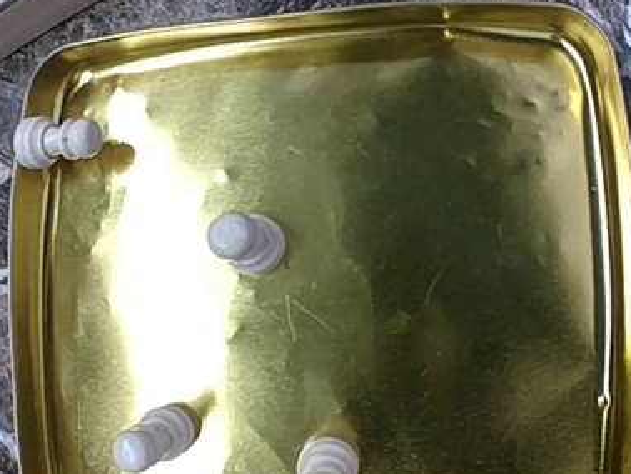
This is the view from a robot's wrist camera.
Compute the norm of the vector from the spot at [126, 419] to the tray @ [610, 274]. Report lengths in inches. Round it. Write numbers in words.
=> Six inches.
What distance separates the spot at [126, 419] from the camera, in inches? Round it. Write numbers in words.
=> Six inches.
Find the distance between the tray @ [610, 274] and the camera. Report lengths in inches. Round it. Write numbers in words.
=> Five inches.
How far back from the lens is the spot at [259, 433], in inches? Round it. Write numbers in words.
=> Six inches.
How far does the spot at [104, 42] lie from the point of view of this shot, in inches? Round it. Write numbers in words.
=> Six inches.
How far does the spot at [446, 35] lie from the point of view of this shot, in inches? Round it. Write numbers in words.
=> Six inches.
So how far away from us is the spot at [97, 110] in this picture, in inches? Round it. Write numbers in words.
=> Seven inches.
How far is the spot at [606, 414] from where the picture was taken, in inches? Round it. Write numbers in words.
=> Five inches.
